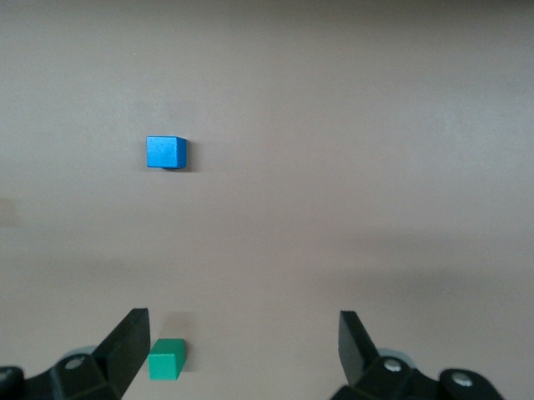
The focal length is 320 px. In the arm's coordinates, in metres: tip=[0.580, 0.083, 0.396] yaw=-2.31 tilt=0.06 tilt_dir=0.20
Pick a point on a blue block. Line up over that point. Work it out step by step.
Blue block: pixel (165, 150)
Going straight down, the gripper lands at: (271, 216)
Offset right in the image ≈ -0.161 m
Offset up in the image ≈ 0.112 m
Image right, in the arm's axes = (cos(yaw), sin(yaw)) = (cos(-2.31), sin(-2.31)) = (-0.674, -0.739)
Image up, in the arm's axes = (-sin(yaw), cos(yaw)) = (0.739, -0.674)
Move = offset right · image right + offset up · image up = -0.161 · (-0.674, -0.739) + 0.112 · (0.739, -0.674) = (0.191, 0.043) m
Target = tip + move = (0.580, 0.083) + (0.191, 0.043) = (0.771, 0.126) m
Length of the move = √(0.191² + 0.043²) = 0.196 m
Already lined up (within 0.02 m)? 0.196 ≥ 0.02, so no
